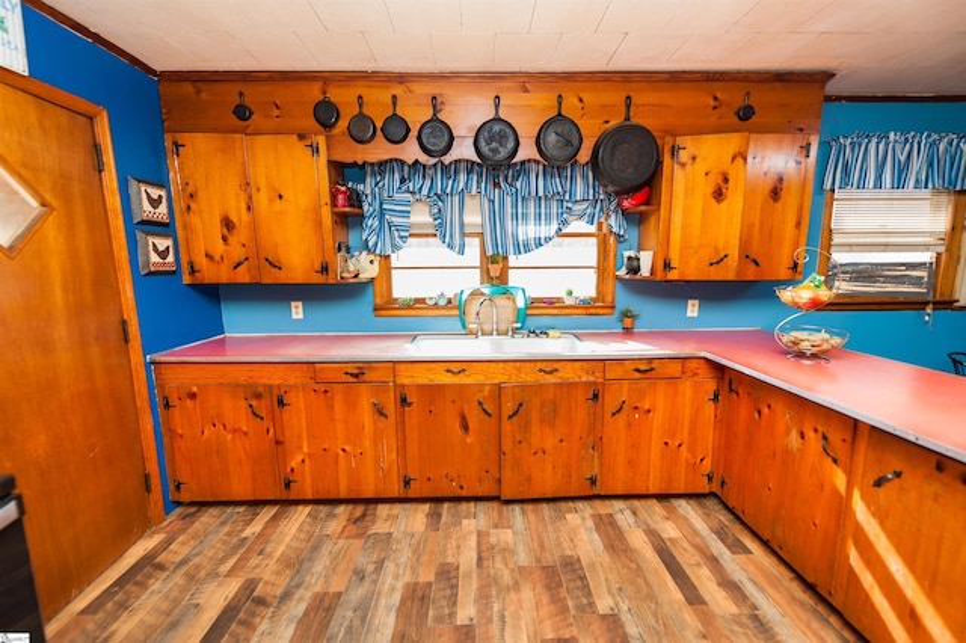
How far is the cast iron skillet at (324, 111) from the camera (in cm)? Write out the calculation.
Opposite edges: (315, 102), (337, 124)
Actual span ≈ 17.1 cm
Apparent span = √((337 - 315)² + (124 - 102)²) = 31 px
Focal length ≈ 410 px
Distance = focal length · actual span / apparent span = 410 · 17.1 / 31 = 226.2 cm
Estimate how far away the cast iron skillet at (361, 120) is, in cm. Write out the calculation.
Opposite edges: (356, 97), (375, 136)
Actual span ≈ 24.2 cm
Apparent span = √((375 - 356)² + (136 - 97)²) = 43 px
Distance = focal length · actual span / apparent span = 410 · 24.2 / 43 = 230.7 cm
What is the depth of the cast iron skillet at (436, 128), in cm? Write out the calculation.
Opposite edges: (431, 97), (453, 144)
Actual span ≈ 29.6 cm
Apparent span = √((453 - 431)² + (144 - 97)²) = 52 px
Distance = focal length · actual span / apparent span = 410 · 29.6 / 52 = 233.4 cm
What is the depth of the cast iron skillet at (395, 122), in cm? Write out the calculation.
Opposite edges: (390, 97), (408, 137)
Actual span ≈ 24.8 cm
Apparent span = √((408 - 390)² + (137 - 97)²) = 44 px
Distance = focal length · actual span / apparent span = 410 · 24.8 / 44 = 231.1 cm
